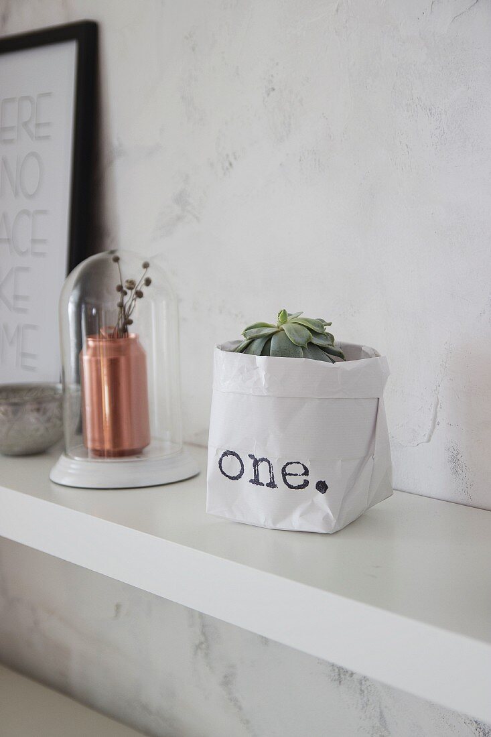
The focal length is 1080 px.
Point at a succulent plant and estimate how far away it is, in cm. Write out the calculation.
Location: (291, 339)
Opposite edges: (242, 334), (332, 340)
Size in pixels = sqrt((332 - 242)^2 + (340 - 334)^2) = 90 px
Real size: about 7.6 cm
Depth = focal length * real size / size in pixels = 1080 * 7.6 / 90 = 91.2 cm
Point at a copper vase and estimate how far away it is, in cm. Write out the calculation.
Location: (115, 396)
Opposite edges: (112, 338), (116, 457)
Size in pixels = sqrt((116 - 112)^2 + (457 - 338)^2) = 119 px
Real size: about 11.9 cm
Depth = focal length * real size / size in pixels = 1080 * 11.9 / 119 = 108.0 cm
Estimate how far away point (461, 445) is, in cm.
98.0
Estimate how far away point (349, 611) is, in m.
0.795
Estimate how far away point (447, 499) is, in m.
0.997
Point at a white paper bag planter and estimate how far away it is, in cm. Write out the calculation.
Location: (298, 440)
Opposite edges: (207, 474), (383, 406)
Size in pixels = sqrt((383 - 207)^2 + (474 - 406)^2) = 189 px
Real size: about 15.6 cm
Depth = focal length * real size / size in pixels = 1080 * 15.6 / 189 = 89.1 cm
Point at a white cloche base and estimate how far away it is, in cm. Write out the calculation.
Location: (123, 471)
Opposite edges: (49, 474), (198, 470)
Size in pixels = sqrt((198 - 49)^2 + (474 - 470)^2) = 149 px
Real size: about 14.6 cm
Depth = focal length * real size / size in pixels = 1080 * 14.6 / 149 = 105.8 cm
